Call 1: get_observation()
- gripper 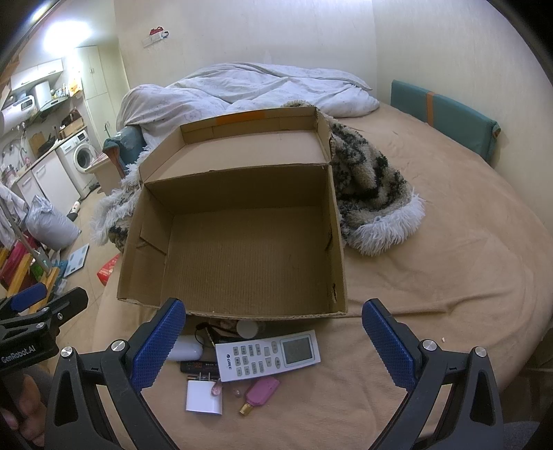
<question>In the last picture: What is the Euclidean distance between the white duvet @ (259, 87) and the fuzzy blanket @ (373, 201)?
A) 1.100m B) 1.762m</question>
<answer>A</answer>
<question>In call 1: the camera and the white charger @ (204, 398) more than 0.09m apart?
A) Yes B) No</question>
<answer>A</answer>
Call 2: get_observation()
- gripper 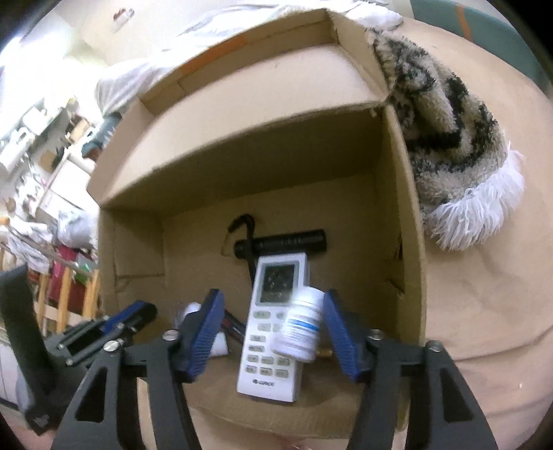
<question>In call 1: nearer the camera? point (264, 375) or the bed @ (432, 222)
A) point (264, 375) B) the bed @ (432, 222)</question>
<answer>A</answer>
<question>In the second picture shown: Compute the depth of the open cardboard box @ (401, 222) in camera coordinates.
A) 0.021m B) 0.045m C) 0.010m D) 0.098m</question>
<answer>D</answer>
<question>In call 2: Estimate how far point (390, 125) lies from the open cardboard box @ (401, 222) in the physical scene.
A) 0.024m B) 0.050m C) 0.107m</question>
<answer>B</answer>
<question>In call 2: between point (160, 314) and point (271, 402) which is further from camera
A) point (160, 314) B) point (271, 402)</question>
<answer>A</answer>
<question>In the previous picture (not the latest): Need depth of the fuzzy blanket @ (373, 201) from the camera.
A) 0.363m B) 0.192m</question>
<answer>A</answer>
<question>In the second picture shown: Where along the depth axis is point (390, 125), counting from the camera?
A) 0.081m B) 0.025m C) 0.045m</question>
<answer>A</answer>
